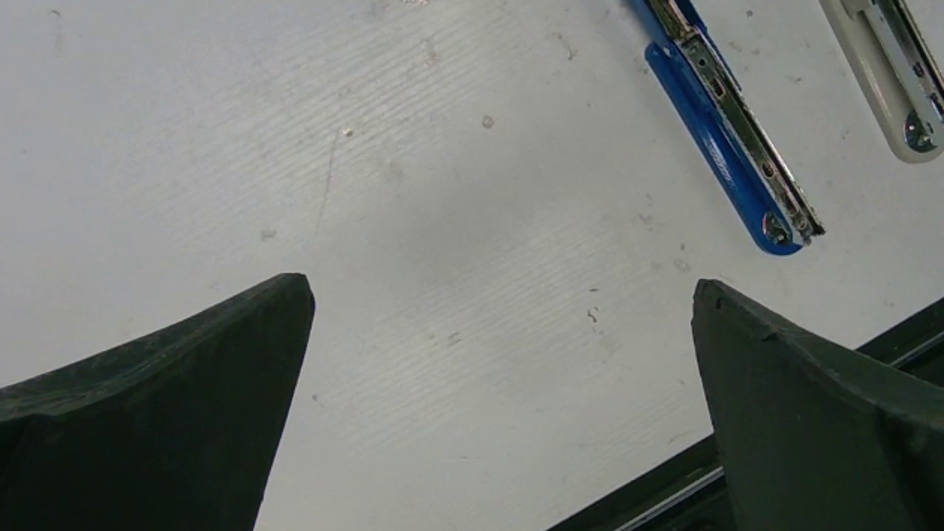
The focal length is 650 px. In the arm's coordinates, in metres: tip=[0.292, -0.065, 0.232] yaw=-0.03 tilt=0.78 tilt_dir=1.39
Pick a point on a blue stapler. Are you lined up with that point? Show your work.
Blue stapler: pixel (687, 62)
Spot straight below the gripper: (460, 202)
Offset right in the image ≈ 0.122 m
Offset up in the image ≈ 0.078 m
Image right, in the arm's axes = (cos(yaw), sin(yaw)) = (cos(-0.03), sin(-0.03)) = (1.000, -0.030)
Image up, in the arm's axes = (-sin(yaw), cos(yaw)) = (0.030, 1.000)
Move = offset right × image right + offset up × image up = 0.122 × (1.000, -0.030) + 0.078 × (0.030, 1.000) = (0.124, 0.074) m
Target = tip + move = (0.292, -0.065) + (0.124, 0.074) = (0.416, 0.009) m
Length of the move = √(0.124² + 0.074²) = 0.144 m
Lined up (within 0.02 m)? 0.144 ≥ 0.02, so no
